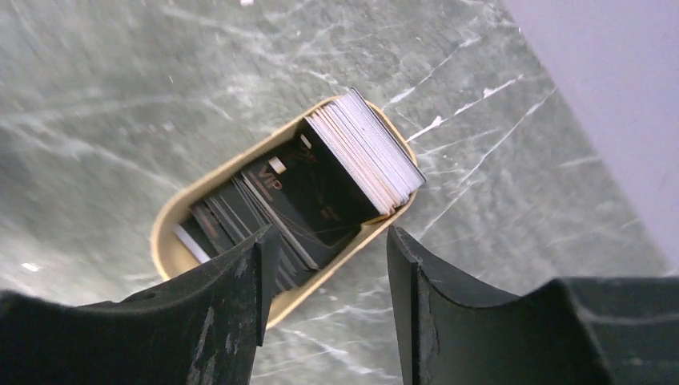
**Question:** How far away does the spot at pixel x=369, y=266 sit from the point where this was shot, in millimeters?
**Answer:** 288 mm

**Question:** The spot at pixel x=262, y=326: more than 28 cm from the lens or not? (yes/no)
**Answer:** no

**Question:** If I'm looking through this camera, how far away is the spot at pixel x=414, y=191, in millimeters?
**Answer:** 248 mm

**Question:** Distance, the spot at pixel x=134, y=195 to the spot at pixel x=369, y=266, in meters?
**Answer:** 0.186 m

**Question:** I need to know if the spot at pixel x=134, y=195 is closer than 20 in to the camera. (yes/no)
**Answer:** yes

